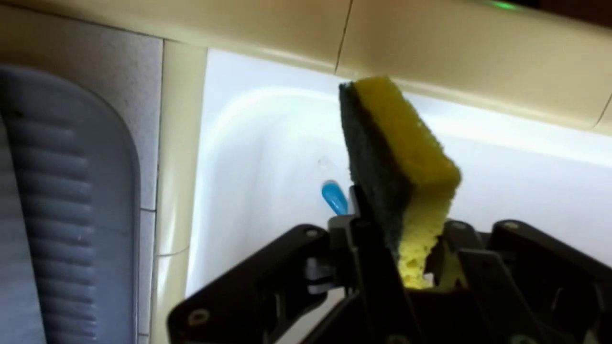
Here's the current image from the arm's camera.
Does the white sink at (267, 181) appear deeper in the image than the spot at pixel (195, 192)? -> yes
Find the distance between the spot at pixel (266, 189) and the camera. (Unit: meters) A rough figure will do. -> about 0.41 meters
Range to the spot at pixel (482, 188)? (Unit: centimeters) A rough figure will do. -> about 39 centimeters
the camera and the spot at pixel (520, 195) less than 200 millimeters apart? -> no
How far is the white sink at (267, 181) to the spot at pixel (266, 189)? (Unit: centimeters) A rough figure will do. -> about 1 centimeter
